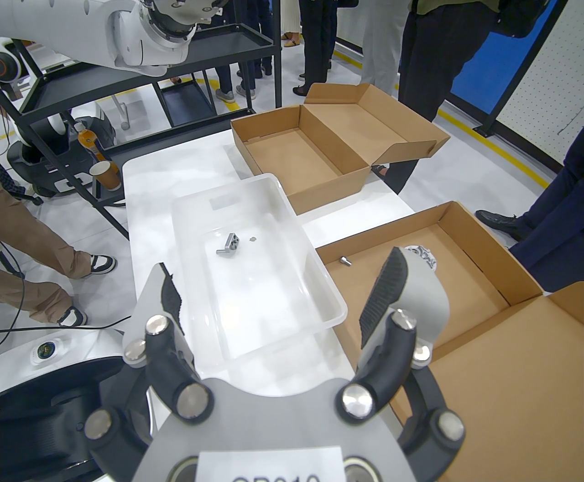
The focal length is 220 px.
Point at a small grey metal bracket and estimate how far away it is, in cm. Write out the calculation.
Pixel: (227, 244)
Edge pixels: (222, 255), (237, 236)
Span in the image = √((237 - 222)² + (255 - 236)²) = 24 px
True span ≈ 4.7 cm
Distance from the camera = focal length × true span / span in the image = 220 × 4.7 / 24 = 43.1 cm
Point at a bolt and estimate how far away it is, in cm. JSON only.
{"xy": [345, 260], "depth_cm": 42.1}
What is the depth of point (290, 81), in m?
2.137
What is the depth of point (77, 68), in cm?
64.7
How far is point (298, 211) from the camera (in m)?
0.488
